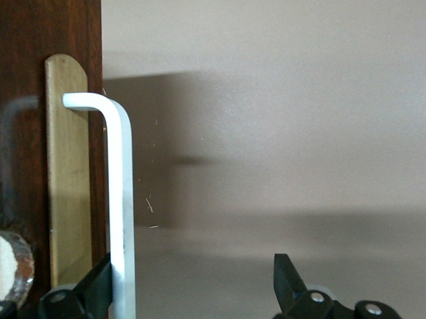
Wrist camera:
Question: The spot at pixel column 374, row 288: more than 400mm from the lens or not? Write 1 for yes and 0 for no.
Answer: 0

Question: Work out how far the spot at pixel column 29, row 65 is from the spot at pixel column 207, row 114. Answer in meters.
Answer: 0.169m

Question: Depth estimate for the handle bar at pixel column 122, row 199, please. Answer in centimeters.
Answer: Close to 12.7cm.

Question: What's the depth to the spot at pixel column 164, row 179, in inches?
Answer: The depth is 11.2in.

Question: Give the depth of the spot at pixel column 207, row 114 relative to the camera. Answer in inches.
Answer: The camera is 10.8in from the spot at pixel column 207, row 114.

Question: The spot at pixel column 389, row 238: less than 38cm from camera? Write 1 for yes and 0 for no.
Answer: 1

